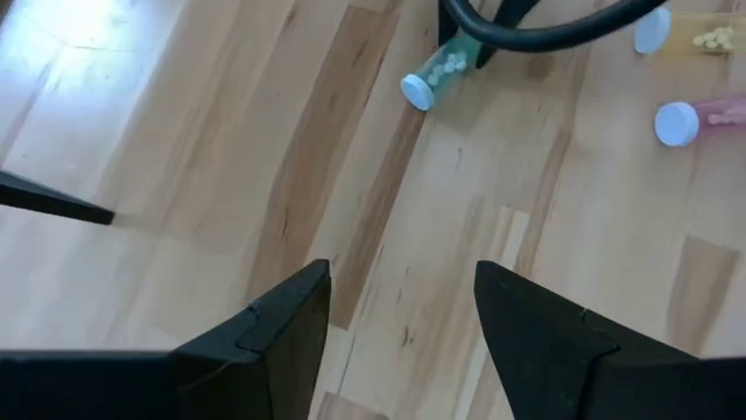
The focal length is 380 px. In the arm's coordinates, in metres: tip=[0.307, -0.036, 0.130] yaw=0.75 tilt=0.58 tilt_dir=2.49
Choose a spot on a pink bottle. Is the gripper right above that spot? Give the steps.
Pink bottle: pixel (692, 120)
Spot straight below the gripper: (415, 289)
Gap right in the image: about 0.168 m
Gap up in the image: about 0.097 m
Image right, in the arm's axes = (cos(yaw), sin(yaw)) = (cos(0.75), sin(0.75)) = (0.732, 0.682)
Image up, in the arm's axes = (-sin(yaw), cos(yaw)) = (-0.682, 0.732)
Move = gap right * image right + gap up * image up = 0.168 * (0.732, 0.682) + 0.097 * (-0.682, 0.732) = (0.057, 0.186) m
New position = tip + move = (0.307, -0.036) + (0.057, 0.186) = (0.364, 0.150) m
Length of the move = sqrt(0.057^2 + 0.186^2) = 0.195 m
Lined up (within 0.02 m)? 0.195 >= 0.02, so no
